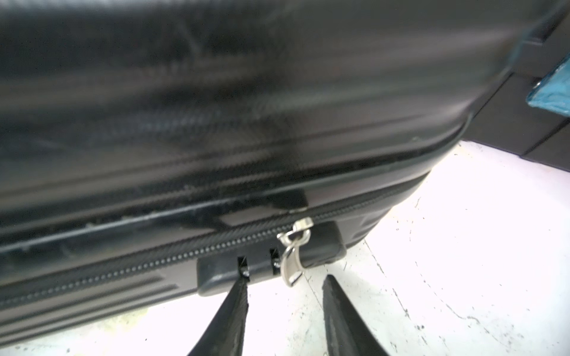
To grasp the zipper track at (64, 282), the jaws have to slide left.
